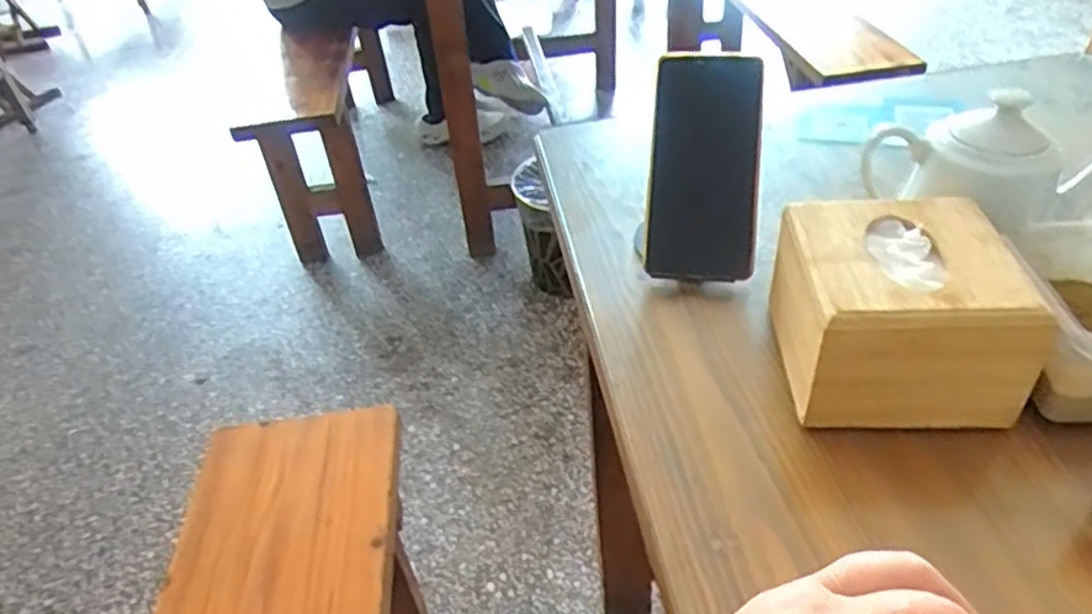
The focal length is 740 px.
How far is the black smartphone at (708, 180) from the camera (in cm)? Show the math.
Edge pixels: (710, 54), (694, 282)
Real span across the line of sight: about 16.3 cm
Span in pixels = sqrt((710 - 694)^2 + (282 - 54)^2) = 229 px
Distance = focal length * real span / span in pixels = 740 * 16.3 / 229 = 52.7 cm
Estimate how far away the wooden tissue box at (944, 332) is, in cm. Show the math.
Edge pixels: (768, 311), (1052, 311)
Real span across the line of sight: about 16.8 cm
Span in pixels = 1052 - 768 = 284 px
Distance = focal length * real span / span in pixels = 740 * 16.8 / 284 = 43.8 cm
